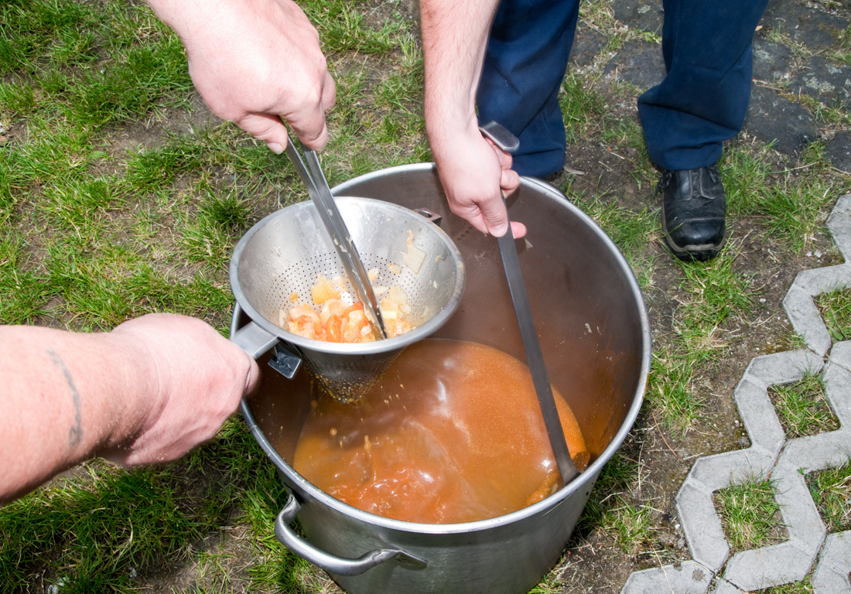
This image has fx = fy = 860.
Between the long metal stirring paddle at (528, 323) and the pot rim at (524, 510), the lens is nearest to the pot rim.
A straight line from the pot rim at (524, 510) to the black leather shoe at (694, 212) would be 75.6 centimeters long.
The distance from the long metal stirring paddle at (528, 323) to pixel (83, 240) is 81.6 centimeters.
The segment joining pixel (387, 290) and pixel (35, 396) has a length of 51.3 centimeters.
